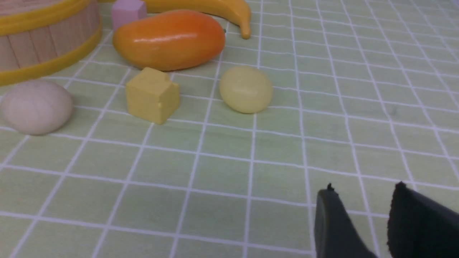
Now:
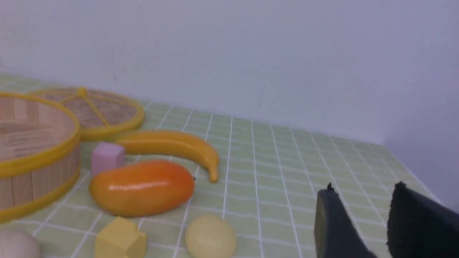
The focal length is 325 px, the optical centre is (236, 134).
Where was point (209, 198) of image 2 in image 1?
[242, 53]
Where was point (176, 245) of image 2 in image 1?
[210, 97]
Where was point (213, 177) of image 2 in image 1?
[245, 32]
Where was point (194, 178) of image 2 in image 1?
[224, 30]
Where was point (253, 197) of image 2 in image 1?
[290, 52]
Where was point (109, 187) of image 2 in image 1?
[133, 40]
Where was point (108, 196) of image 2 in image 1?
[134, 48]
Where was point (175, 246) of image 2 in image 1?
[210, 97]
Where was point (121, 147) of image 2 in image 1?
[142, 2]
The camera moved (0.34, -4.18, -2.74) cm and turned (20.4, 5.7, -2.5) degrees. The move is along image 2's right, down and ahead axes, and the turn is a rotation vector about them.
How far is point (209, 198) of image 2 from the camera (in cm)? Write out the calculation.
Same point in image 1: (242, 53)
Lens distortion: small
Corrected for the turn = (242, 53) rotated by (-20.4, -5.7, 2.5) degrees = (210, 170)
Parallax in y = 170 - 198 = -28 px
Pixels from centre = 170 - 134 = 36 px
Depth = (focal length * move down - pixels from centre * move ahead) / parallax = (325 * (-4.18) - 36 * (-2.74)) / (-28) = (-1358.5 - (-98.64)) / (-28) = -1259.86 / (-28) = 45.0 cm
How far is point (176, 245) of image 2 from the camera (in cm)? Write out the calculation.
Same point in image 1: (210, 97)
Lens distortion: small
Corrected for the turn = (210, 97) rotated by (-20.4, -5.7, 2.5) degrees = (175, 213)
Parallax in y = 213 - 245 = -32 px
Pixels from centre = 213 - 134 = 79 px
Depth = (focal length * move down - pixels from centre * move ahead) / parallax = (325 * (-4.18) - 79 * (-2.74)) / (-32) = (-1358.5 - (-216.46)) / (-32) = -1142.04 / (-32) = 35.7 cm
